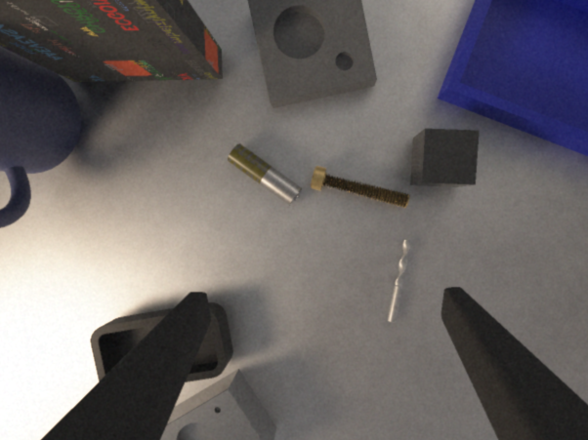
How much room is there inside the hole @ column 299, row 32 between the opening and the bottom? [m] 0.008 m
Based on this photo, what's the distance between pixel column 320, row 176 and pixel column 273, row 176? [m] 0.031 m
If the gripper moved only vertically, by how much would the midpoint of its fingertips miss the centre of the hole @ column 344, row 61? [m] 0.123 m
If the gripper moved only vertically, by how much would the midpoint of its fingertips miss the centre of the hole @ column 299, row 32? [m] 0.141 m
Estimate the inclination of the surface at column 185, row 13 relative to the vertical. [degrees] 0 deg
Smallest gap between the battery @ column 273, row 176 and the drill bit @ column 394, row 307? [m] 0.076 m
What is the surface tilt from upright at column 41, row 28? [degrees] 0 deg
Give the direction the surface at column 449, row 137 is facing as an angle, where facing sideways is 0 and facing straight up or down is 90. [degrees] 90 deg
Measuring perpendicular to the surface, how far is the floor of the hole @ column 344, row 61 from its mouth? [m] 0.005 m
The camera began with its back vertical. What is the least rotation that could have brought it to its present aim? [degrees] 84 deg
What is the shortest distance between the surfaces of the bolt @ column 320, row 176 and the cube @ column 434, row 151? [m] 0.006 m
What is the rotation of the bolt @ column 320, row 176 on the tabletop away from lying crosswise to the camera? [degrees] 14 deg
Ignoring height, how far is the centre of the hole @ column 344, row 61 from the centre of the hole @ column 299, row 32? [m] 0.033 m
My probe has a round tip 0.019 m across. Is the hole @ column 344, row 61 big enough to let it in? No
